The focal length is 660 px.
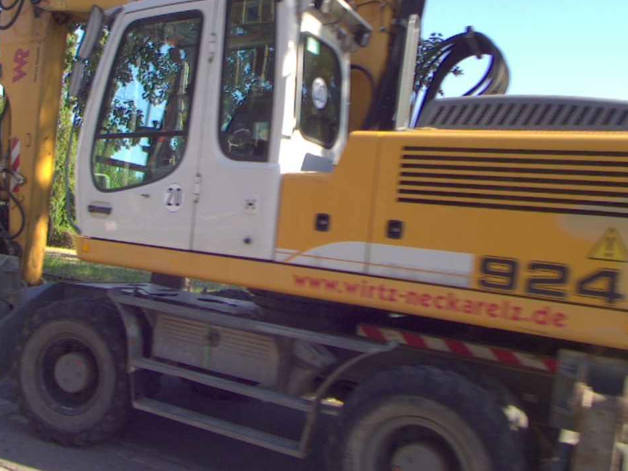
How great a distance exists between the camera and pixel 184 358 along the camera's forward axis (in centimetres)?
441

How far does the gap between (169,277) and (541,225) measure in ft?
7.76

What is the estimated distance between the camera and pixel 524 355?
4363 millimetres

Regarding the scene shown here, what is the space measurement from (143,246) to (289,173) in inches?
47.1

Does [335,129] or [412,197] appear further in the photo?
[335,129]

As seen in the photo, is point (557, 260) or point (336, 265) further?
point (336, 265)

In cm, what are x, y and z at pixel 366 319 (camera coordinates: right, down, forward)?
(36, 57, 473)

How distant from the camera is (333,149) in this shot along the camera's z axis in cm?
470

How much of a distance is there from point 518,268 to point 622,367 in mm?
648

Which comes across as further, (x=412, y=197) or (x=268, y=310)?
(x=268, y=310)

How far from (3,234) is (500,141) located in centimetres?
548

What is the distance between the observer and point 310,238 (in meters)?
3.98

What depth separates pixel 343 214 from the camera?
391cm

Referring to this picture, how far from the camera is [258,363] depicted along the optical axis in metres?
4.14

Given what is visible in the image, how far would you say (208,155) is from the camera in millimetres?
4340

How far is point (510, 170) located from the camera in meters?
3.55

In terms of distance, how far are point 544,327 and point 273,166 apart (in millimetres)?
1788

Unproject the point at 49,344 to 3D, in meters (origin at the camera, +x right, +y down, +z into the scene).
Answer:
(-2.00, 0.79, 4.75)

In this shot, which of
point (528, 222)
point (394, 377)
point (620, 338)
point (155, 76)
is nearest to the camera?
point (620, 338)

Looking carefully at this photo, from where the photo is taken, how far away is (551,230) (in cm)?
346

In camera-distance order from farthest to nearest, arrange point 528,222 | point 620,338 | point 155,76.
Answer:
1. point 155,76
2. point 528,222
3. point 620,338

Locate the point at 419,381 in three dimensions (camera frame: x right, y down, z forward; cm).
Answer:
(60, 81, 385)

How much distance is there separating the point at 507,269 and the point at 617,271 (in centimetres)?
49
